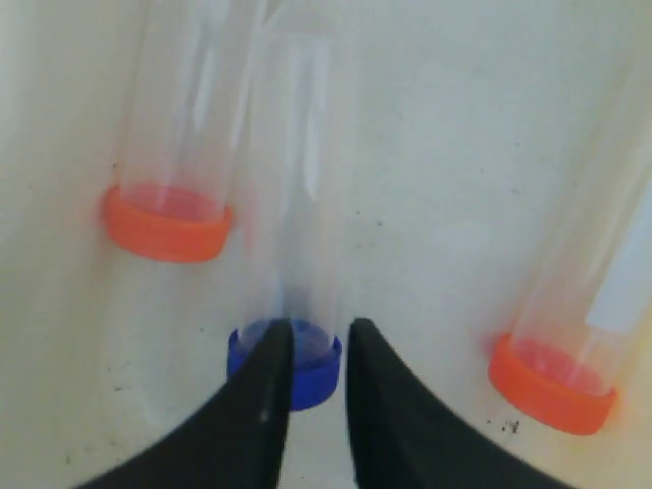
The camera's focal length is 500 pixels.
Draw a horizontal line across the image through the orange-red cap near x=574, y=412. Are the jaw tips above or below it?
The jaw tips appear above the orange-red cap near x=574, y=412 in the image.
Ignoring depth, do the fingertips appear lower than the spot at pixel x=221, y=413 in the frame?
No.
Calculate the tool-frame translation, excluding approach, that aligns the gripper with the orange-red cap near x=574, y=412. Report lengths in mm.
Shift 70 millimeters to the right and 27 millimeters down.
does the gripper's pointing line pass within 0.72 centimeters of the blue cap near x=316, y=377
no
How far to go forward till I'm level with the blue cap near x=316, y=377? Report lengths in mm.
Around 16 millimeters to go.
